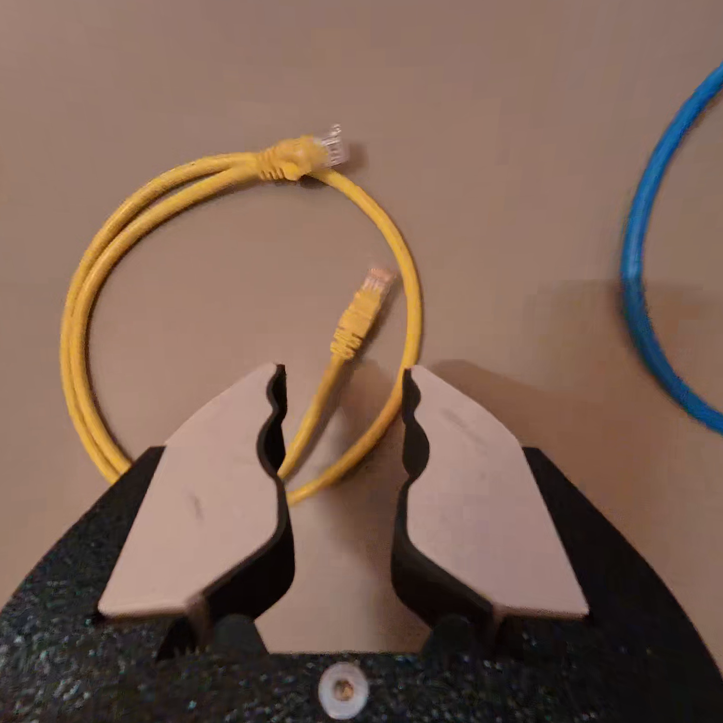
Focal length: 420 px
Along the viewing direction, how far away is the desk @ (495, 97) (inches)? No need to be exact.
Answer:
7 inches.
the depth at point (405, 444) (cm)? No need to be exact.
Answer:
10 centimeters.
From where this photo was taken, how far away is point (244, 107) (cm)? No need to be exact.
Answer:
20 centimeters.
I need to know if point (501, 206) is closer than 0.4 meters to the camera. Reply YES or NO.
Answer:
YES.
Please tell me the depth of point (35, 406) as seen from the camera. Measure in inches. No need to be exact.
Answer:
8 inches.
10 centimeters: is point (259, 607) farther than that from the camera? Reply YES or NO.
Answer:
NO.
